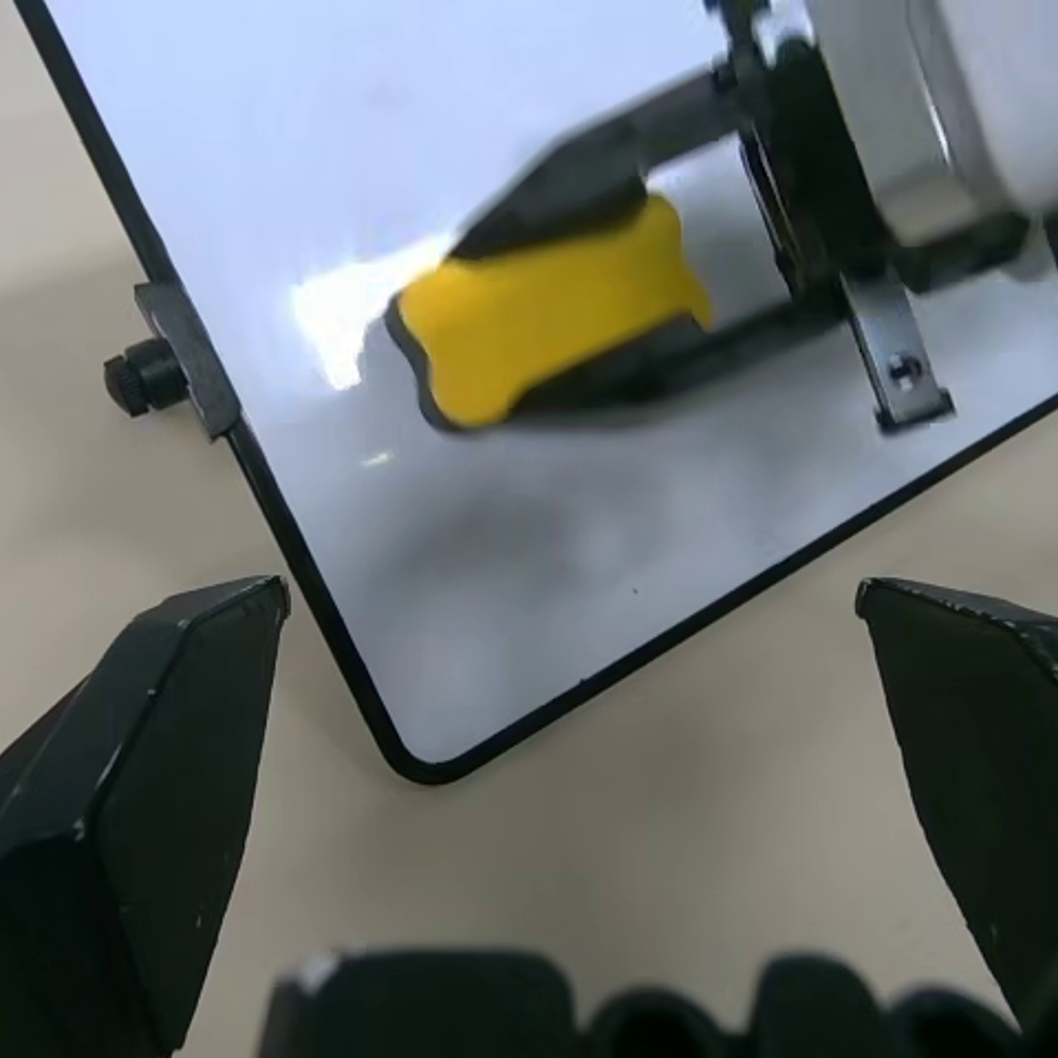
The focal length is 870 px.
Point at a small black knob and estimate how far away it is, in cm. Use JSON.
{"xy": [146, 380], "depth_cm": 16.1}
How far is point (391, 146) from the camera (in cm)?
18.3
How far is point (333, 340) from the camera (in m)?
0.18
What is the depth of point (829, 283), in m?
0.16
